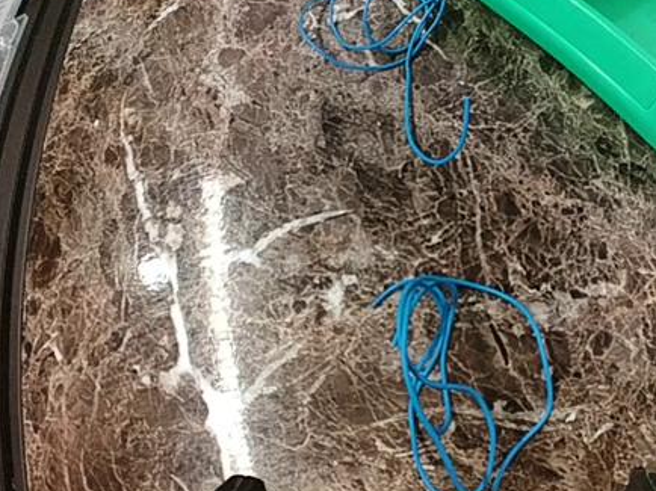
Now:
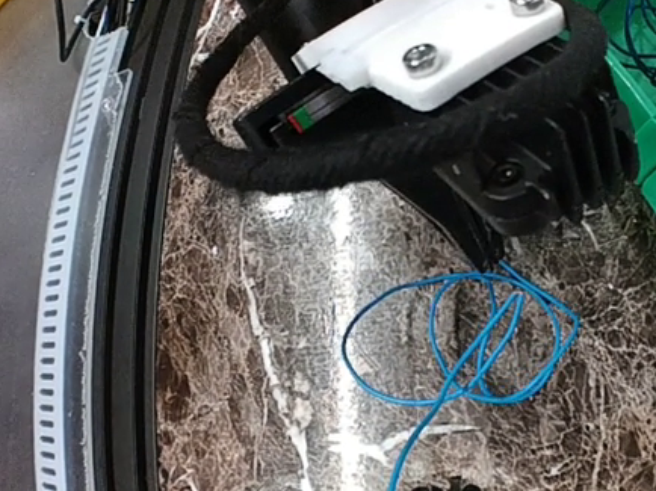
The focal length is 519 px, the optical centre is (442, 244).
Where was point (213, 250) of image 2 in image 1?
[95, 123]
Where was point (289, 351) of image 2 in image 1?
[163, 184]
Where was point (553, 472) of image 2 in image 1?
[434, 239]
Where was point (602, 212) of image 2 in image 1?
[447, 36]
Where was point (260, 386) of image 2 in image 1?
[132, 223]
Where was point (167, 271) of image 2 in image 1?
[48, 152]
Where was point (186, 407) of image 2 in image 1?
[56, 267]
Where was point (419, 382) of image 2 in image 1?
[289, 182]
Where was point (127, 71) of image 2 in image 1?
[23, 16]
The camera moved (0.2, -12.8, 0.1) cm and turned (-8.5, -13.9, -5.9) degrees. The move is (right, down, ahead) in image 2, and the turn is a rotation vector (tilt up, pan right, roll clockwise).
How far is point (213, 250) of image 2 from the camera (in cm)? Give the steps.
In image 1: (95, 123)
Lens distortion: too large to triangulate
Estimated depth ≈ 27.1 cm
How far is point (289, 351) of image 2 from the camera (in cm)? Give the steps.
In image 1: (163, 184)
Lens distortion: too large to triangulate
Estimated depth ≈ 24.5 cm
